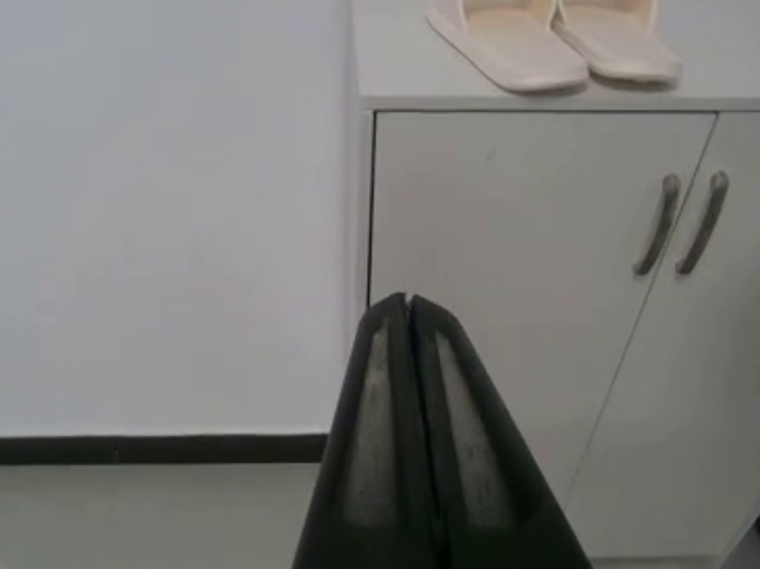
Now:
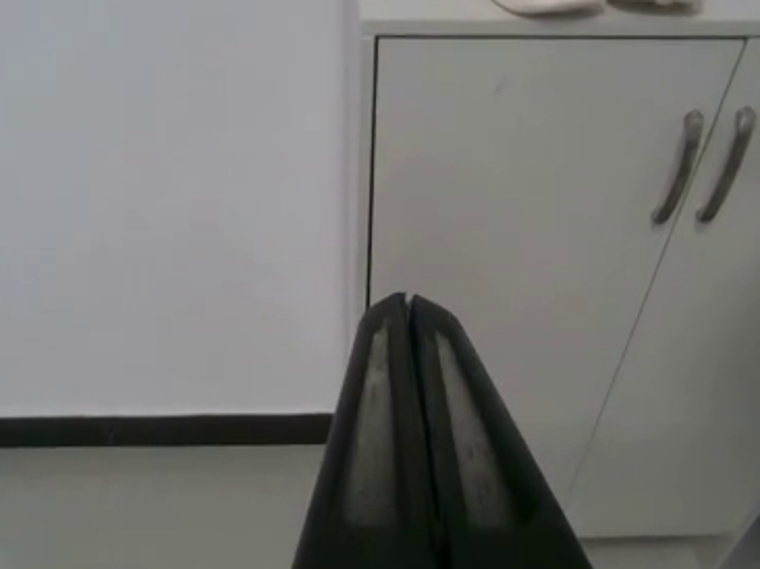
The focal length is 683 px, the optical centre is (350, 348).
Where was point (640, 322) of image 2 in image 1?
[625, 362]
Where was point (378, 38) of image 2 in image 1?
[377, 112]
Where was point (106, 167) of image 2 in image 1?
[116, 203]
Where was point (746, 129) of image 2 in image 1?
[721, 189]
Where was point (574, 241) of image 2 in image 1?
[561, 290]
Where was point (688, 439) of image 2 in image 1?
[672, 467]
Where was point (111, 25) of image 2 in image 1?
[121, 73]
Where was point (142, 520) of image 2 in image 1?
[147, 536]
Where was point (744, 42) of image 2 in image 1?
[716, 116]
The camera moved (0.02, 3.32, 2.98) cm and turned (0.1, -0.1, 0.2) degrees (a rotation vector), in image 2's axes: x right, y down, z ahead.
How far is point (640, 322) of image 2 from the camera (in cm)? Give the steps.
In image 1: (625, 362)
Lens distortion: small
Corrected for the turn = (625, 362) rotated by (-0.1, 0.1, -0.2) degrees = (626, 362)
Shift in y = 362 - 322 = 40 px
Pixels from centre = 362 - 348 = 14 px
Depth = (focal length * move down - pixels from centre * move ahead) / shift = (683 * 3.32 - 14 * 2.98) / 40 = (2267.56 - 41.72) / 40 = 2225.84 / 40 = 55.6 cm
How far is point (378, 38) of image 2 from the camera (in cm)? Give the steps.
In image 1: (377, 112)
Lens distortion: small
Corrected for the turn = (377, 112) rotated by (-0.1, 0.1, -0.2) degrees = (377, 113)
Shift in y = 113 - 38 = 75 px
Pixels from centre = 113 - 348 = -235 px
Depth = (focal length * move down - pixels from centre * move ahead) / shift = (683 * 3.32 - (-235) * 2.98) / 75 = (2267.56 - (-700.3)) / 75 = 2967.86 / 75 = 39.6 cm
